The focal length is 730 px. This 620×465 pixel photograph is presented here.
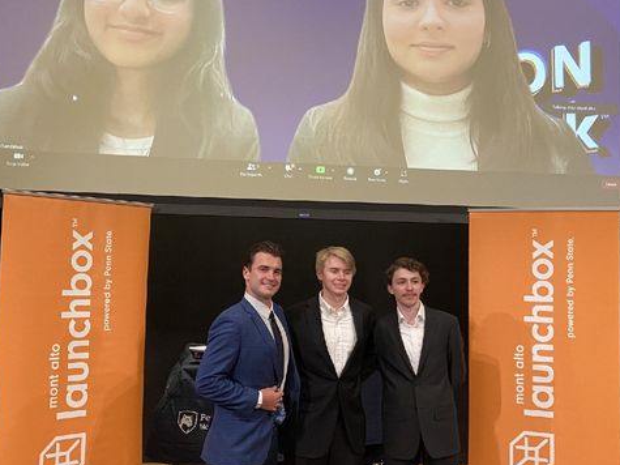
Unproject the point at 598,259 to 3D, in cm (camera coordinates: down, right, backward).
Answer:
(12, 132, -329)

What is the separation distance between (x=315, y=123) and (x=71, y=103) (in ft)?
4.30

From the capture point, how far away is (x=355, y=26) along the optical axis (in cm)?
411

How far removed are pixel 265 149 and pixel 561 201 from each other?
1.66 meters

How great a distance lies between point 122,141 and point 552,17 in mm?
2504

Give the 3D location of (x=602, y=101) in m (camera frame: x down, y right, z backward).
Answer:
(-0.74, 1.65, -4.05)

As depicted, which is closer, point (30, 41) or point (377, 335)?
point (377, 335)

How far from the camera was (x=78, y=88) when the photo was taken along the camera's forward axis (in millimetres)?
3956

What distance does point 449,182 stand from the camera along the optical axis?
398 cm

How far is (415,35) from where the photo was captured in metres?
4.09

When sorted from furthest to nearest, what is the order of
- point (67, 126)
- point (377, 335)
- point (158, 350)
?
point (158, 350) > point (67, 126) > point (377, 335)

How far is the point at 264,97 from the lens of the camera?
4.05 meters

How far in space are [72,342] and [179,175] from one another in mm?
1105

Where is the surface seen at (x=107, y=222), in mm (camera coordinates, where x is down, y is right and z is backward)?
(-45, -923, -3360)

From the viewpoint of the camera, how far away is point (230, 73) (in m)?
4.06

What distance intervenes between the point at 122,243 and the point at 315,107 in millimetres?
1334

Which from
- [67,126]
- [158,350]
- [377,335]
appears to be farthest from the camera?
[158,350]

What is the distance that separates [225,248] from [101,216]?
79.7 inches

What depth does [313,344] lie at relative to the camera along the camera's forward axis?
2.92 meters

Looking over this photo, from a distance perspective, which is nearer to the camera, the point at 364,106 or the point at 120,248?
the point at 120,248

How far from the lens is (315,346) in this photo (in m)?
2.92

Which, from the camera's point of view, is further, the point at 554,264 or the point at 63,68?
the point at 63,68

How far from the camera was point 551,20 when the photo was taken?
4099mm
